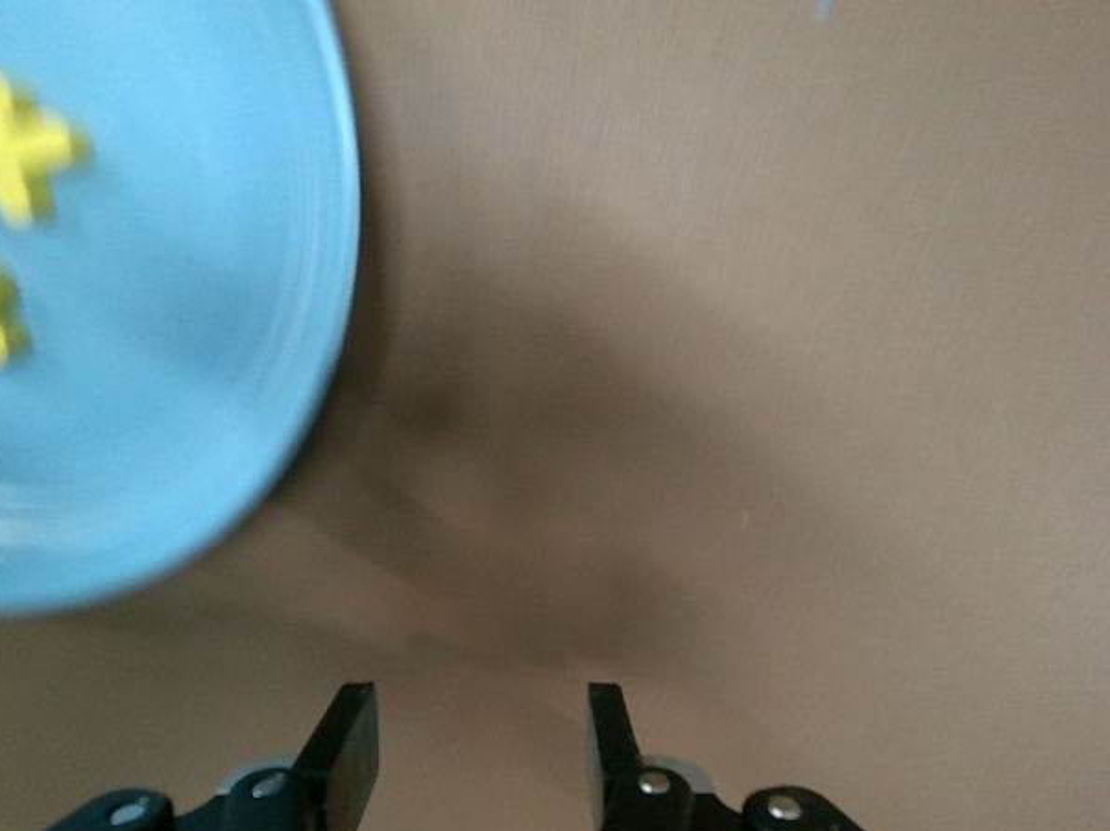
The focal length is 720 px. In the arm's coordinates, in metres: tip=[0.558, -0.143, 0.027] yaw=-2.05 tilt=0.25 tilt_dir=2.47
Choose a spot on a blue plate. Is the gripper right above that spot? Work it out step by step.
Blue plate: pixel (183, 281)
Where the gripper would land: (493, 633)
Error right in the picture ≈ -0.069 m
Error up in the picture ≈ 0.097 m
Picture right, in the arm's axes = (cos(yaw), sin(yaw)) = (cos(-2.05), sin(-2.05)) = (-0.461, -0.887)
Picture up, in the arm's axes = (-sin(yaw), cos(yaw)) = (0.887, -0.461)
Move = error right * picture right + error up * picture up = -0.069 * (-0.461, -0.887) + 0.097 * (0.887, -0.461) = (0.118, 0.016) m
Target = tip + move = (0.558, -0.143) + (0.118, 0.016) = (0.676, -0.127) m
Length of the move = sqrt(0.118^2 + 0.016^2) = 0.119 m
Lined up (within 0.02 m)? 0.119 >= 0.02, so no
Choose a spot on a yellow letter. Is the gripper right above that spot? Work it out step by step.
Yellow letter: pixel (4, 146)
Where the gripper would land: (493, 633)
Error right in the picture ≈ -0.104 m
Error up in the picture ≈ 0.128 m
Picture right, in the arm's axes = (cos(yaw), sin(yaw)) = (cos(-2.05), sin(-2.05)) = (-0.461, -0.887)
Picture up, in the arm's axes = (-sin(yaw), cos(yaw)) = (0.887, -0.461)
Move = error right * picture right + error up * picture up = -0.104 * (-0.461, -0.887) + 0.128 * (0.887, -0.461) = (0.161, 0.033) m
Target = tip + move = (0.558, -0.143) + (0.161, 0.033) = (0.719, -0.110) m
Length of the move = sqrt(0.161^2 + 0.033^2) = 0.164 m
Lined up (within 0.02 m)? 0.164 >= 0.02, so no
